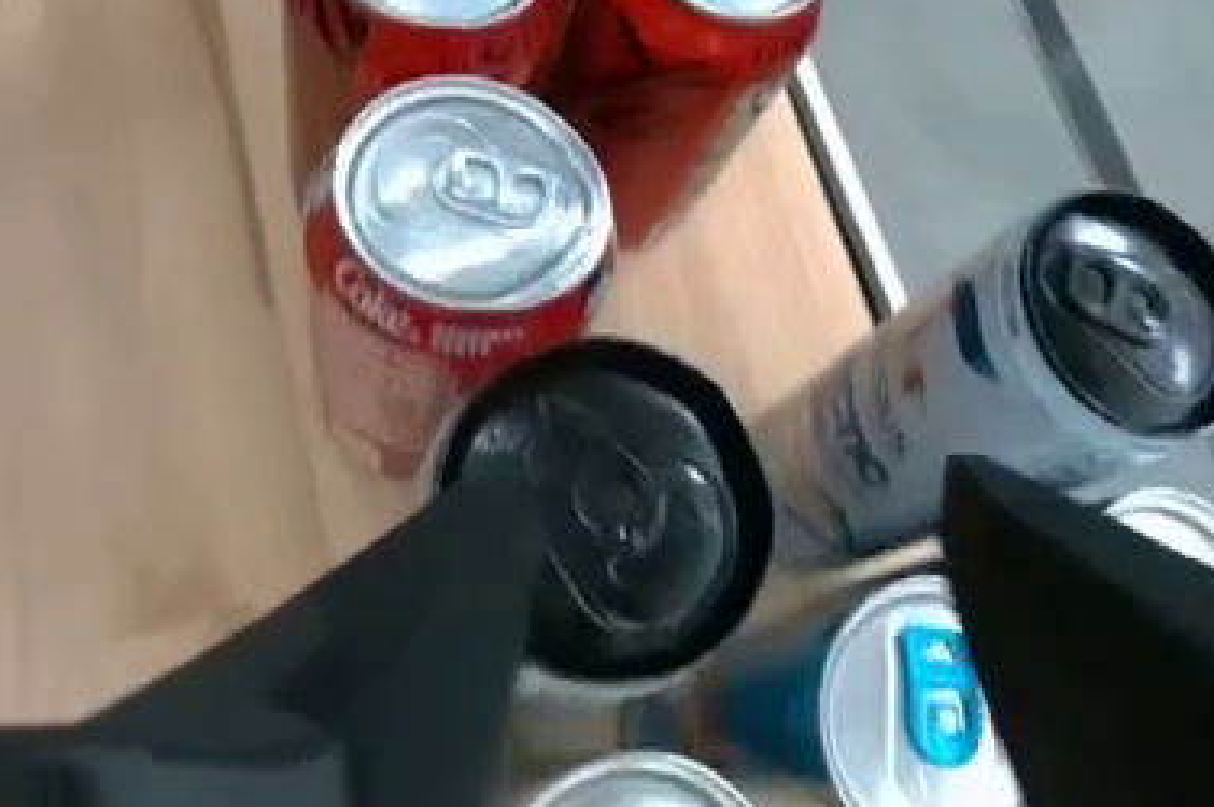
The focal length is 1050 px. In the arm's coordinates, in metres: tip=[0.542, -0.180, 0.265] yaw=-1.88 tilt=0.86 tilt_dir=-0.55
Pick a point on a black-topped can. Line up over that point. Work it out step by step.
Black-topped can: at (608, 508)
Going straight down, the gripper lands at: (634, 616)
Offset right in the image ≈ -0.004 m
Offset up in the image ≈ 0.016 m
Image right, in the arm's axes = (cos(yaw), sin(yaw)) = (cos(-1.88), sin(-1.88)) = (-0.304, -0.953)
Image up, in the arm's axes = (-sin(yaw), cos(yaw)) = (0.953, -0.304)
Move = offset right · image right + offset up · image up = -0.004 · (-0.304, -0.953) + 0.016 · (0.953, -0.304) = (0.016, -0.001) m
Goal = tip + move = (0.542, -0.180) + (0.016, -0.001) = (0.558, -0.181) m
Distance to move = √(0.016² + (-0.001)²) = 0.016 m
Lined up before the move (within 0.02 m)? 0.016 < 0.02, so yes
